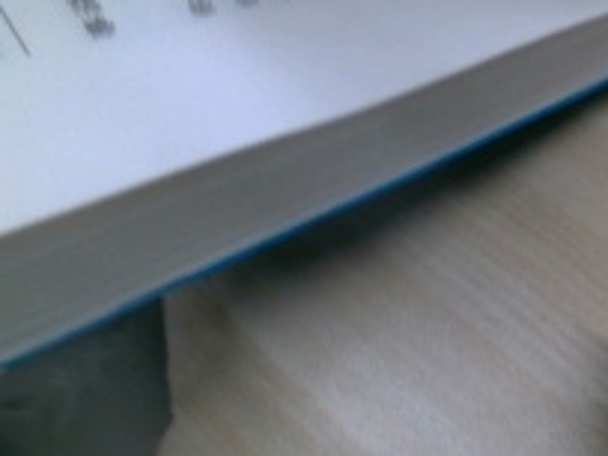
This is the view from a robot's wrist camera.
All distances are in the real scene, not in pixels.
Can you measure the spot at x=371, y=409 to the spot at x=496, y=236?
41 millimeters
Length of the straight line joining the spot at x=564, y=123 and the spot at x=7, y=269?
109 millimeters
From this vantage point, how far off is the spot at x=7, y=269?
79 millimeters
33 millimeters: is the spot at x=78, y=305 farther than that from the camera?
Yes
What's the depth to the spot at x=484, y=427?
100 millimeters
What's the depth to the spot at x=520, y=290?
113 millimeters
